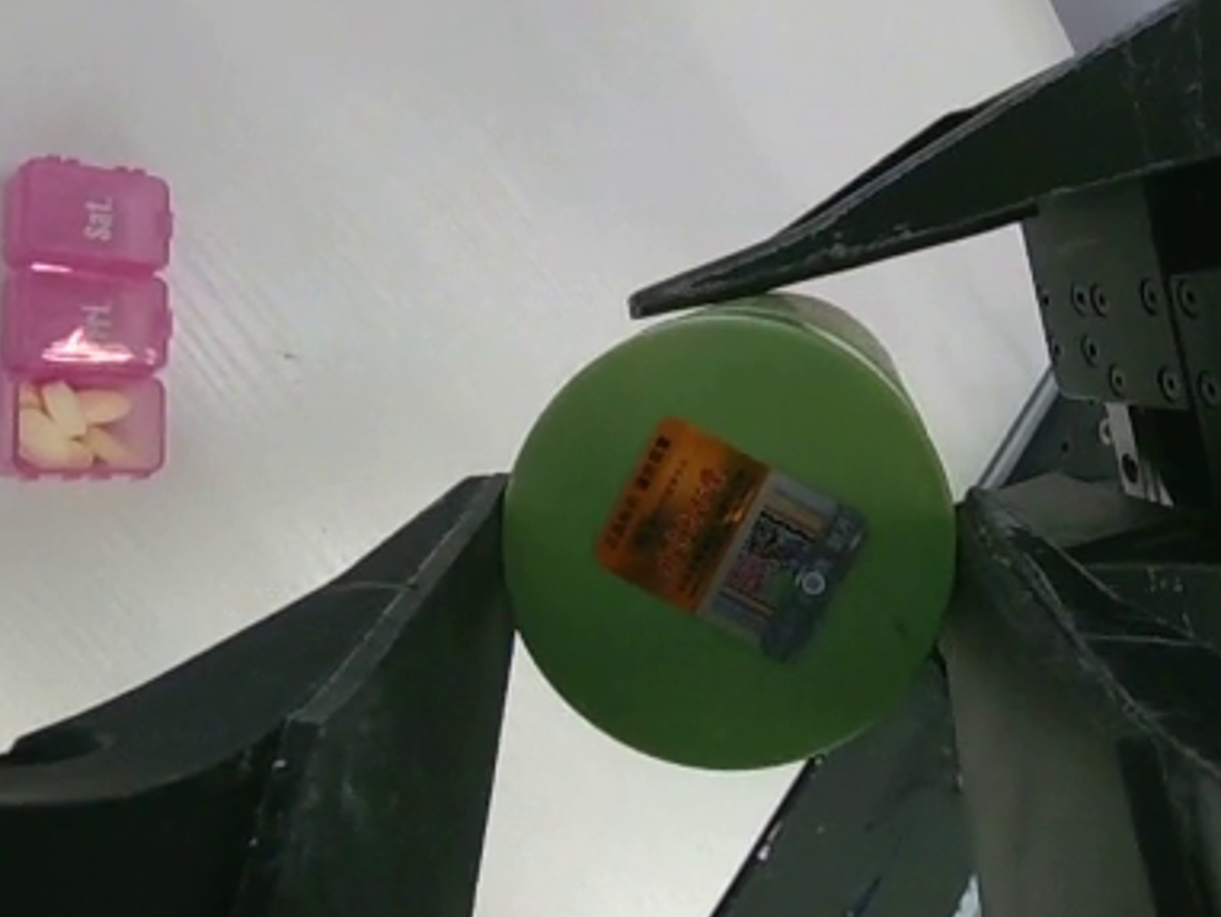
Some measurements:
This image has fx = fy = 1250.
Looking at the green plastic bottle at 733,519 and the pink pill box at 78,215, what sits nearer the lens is the green plastic bottle.
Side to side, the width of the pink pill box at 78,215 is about 1.1 in.
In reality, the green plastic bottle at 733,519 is 1.9 in wide.
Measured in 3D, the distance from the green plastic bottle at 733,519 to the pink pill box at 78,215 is 10.7 in.
